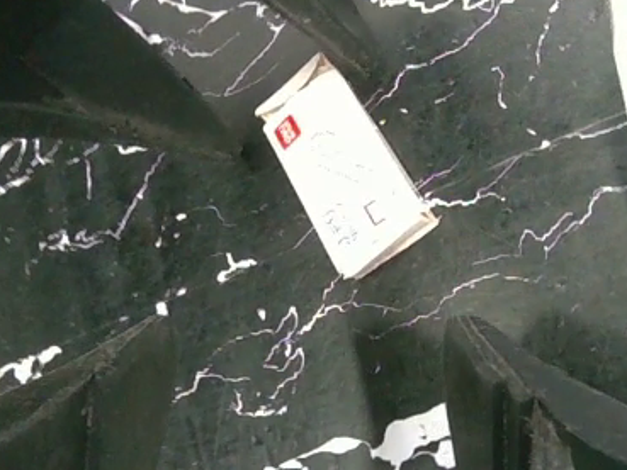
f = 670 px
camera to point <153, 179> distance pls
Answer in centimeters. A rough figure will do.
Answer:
~25 centimeters.
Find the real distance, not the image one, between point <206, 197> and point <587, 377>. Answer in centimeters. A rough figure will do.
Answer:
~14 centimeters.
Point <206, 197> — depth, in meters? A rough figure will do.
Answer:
~0.24 meters.
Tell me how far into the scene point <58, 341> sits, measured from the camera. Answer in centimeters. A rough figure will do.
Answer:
~26 centimeters.
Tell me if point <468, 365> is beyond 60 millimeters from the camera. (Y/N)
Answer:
Y.
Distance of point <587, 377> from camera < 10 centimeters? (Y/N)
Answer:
N.
